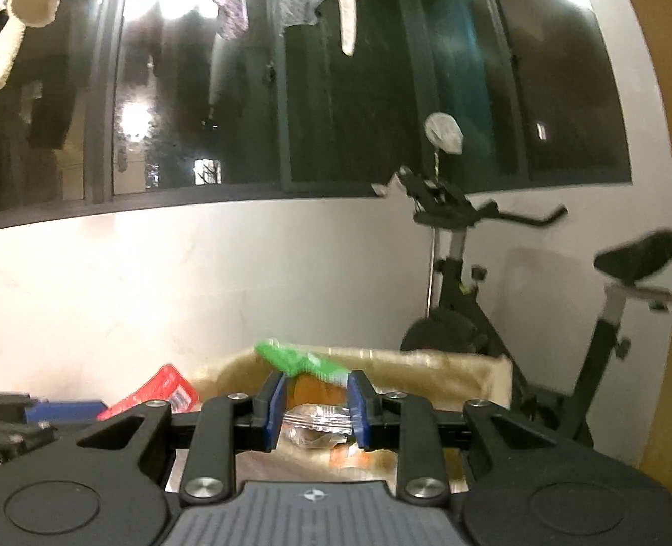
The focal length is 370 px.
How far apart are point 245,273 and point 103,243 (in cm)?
50.3

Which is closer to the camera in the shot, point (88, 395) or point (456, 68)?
point (88, 395)

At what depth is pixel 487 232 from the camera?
1.330 m

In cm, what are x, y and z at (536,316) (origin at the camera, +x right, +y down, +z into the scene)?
(68.7, 14.2, 115.5)

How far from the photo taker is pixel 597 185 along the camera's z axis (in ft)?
3.093

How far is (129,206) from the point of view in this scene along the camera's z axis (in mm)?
1097

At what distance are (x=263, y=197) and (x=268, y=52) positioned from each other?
652 mm

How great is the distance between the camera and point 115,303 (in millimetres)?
1047

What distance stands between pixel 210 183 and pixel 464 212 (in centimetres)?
88.0

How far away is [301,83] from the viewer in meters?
1.432

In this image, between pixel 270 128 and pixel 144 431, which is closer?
pixel 144 431

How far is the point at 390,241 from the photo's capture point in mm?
1572

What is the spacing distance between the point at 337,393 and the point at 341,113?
1.406 metres

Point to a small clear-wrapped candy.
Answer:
(315,424)

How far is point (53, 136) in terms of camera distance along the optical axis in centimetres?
99.8

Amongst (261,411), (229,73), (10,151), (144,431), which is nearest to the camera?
(144,431)

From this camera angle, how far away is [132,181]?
1.162 m

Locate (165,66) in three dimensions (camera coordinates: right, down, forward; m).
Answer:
(-0.642, -0.805, 1.184)
